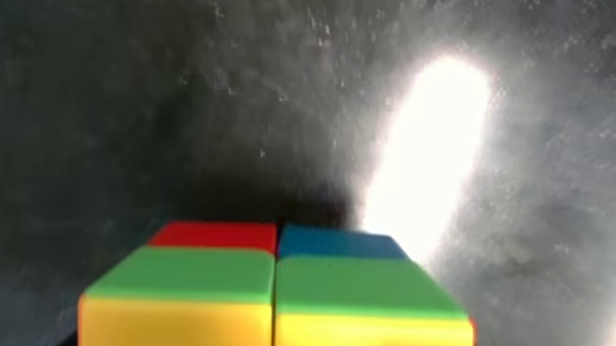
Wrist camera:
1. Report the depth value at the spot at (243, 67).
10.7 cm
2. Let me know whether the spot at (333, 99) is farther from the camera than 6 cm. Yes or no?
yes
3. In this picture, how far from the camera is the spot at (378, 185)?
11.7 cm
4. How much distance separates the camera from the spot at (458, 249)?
12.1 cm
